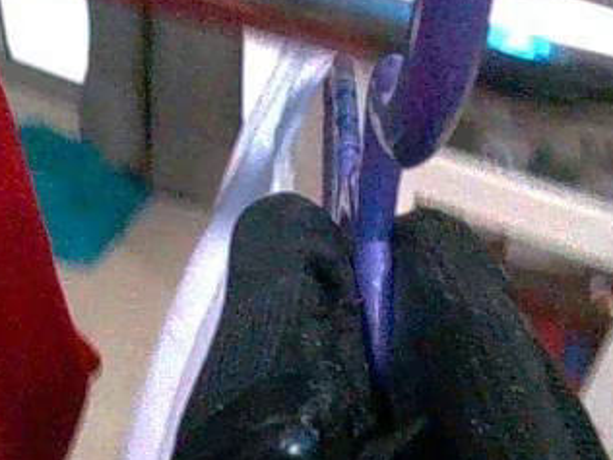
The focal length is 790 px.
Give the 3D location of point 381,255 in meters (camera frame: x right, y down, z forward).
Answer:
(0.008, 0.003, 0.082)

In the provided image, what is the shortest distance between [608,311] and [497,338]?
77.7 centimetres

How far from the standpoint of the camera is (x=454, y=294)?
0.238ft

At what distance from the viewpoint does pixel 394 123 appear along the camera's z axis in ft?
0.21

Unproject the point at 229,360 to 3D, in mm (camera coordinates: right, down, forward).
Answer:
(-6, 11, 67)

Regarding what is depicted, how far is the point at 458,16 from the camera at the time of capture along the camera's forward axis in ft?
0.19

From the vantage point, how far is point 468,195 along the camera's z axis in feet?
2.64

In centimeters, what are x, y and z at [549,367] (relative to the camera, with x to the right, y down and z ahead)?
(2.1, 1.2, 6.9)

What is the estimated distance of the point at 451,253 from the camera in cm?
7.8

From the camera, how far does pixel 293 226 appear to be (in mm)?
83

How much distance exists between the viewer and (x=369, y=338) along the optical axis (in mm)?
76

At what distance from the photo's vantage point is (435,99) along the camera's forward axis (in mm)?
61

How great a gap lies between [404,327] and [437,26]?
0.097 ft

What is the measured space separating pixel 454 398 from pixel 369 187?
24 millimetres

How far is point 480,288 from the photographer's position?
0.07 metres

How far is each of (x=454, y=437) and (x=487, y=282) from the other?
1.7 cm
